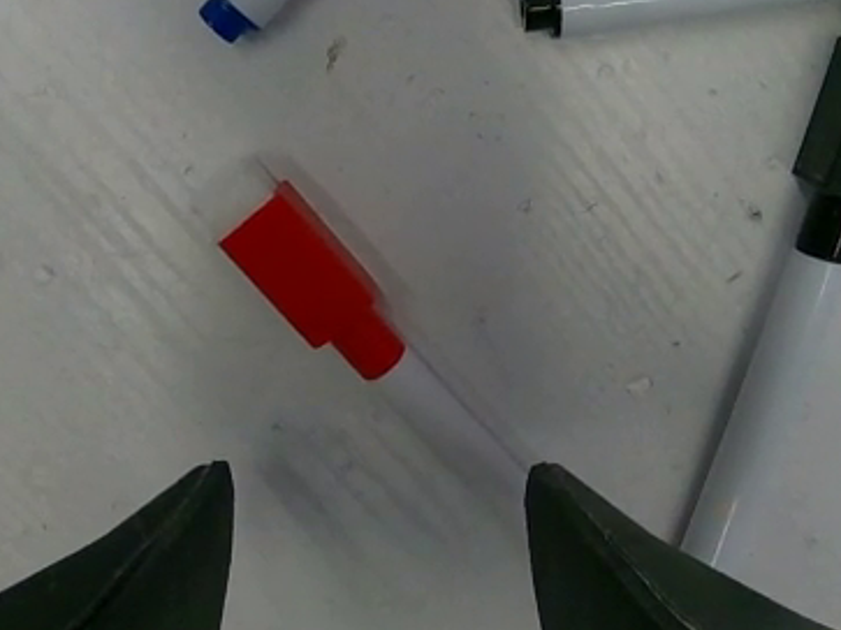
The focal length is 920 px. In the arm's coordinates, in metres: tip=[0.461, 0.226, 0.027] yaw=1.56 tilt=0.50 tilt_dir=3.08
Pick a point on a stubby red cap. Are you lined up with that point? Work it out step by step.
Stubby red cap: pixel (286, 251)
Going straight down, the gripper lands at: (370, 386)
Error right in the picture ≈ -0.013 m
Error up in the picture ≈ 0.025 m
Picture right, in the arm's axes = (cos(yaw), sin(yaw)) = (cos(1.56), sin(1.56)) = (0.011, 1.000)
Picture up, in the arm's axes = (-sin(yaw), cos(yaw)) = (-1.000, 0.011)
Move = error right × picture right + error up × picture up = -0.013 × (0.011, 1.000) + 0.025 × (-1.000, 0.011) = (-0.025, -0.013) m
Goal = tip + move = (0.461, 0.226) + (-0.025, -0.013) = (0.436, 0.213) m
Length of the move = √((-0.025)² + (-0.013)²) = 0.028 m
Lined up (within 0.02 m)? 0.028 ≥ 0.02, so no
